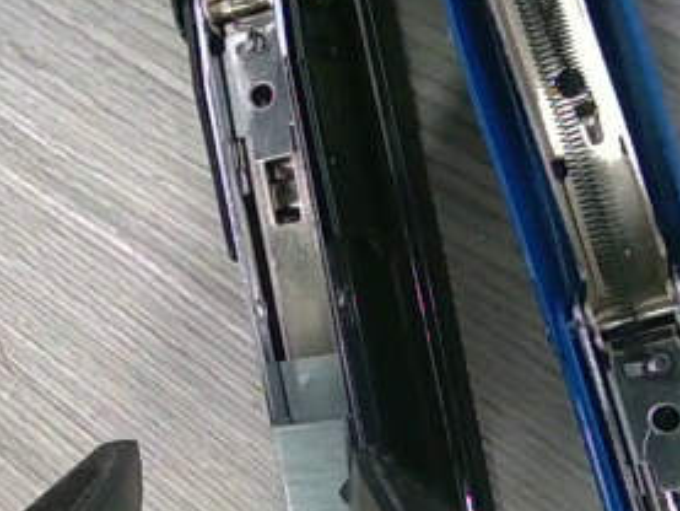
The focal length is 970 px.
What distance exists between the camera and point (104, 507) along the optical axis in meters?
0.114

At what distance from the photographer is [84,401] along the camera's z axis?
0.211 m

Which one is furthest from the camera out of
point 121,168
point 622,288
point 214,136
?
point 121,168

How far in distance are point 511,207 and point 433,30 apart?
43 millimetres

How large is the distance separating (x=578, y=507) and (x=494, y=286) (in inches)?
1.65

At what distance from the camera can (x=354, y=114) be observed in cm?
16.4

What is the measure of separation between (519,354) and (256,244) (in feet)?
0.167

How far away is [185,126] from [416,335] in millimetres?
65

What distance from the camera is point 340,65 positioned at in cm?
16.3

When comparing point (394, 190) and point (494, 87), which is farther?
point (394, 190)

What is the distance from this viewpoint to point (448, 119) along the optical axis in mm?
173

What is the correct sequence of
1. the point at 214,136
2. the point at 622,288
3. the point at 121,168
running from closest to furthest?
the point at 622,288 → the point at 214,136 → the point at 121,168

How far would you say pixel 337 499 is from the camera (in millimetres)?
154

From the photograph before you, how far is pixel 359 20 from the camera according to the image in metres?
0.166

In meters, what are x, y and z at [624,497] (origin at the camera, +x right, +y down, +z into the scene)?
(0.042, 0.036, 0.142)

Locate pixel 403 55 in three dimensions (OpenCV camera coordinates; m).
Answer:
(0.011, -0.035, 0.175)

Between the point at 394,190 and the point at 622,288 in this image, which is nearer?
the point at 622,288

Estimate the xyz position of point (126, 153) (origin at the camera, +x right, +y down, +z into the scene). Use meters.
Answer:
(-0.044, -0.021, 0.200)

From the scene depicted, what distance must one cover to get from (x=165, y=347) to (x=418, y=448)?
66 mm

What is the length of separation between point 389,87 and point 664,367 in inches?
2.60

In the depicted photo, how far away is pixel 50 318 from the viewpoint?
0.697 ft

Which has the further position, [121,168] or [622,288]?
[121,168]

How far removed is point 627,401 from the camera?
14.1 centimetres
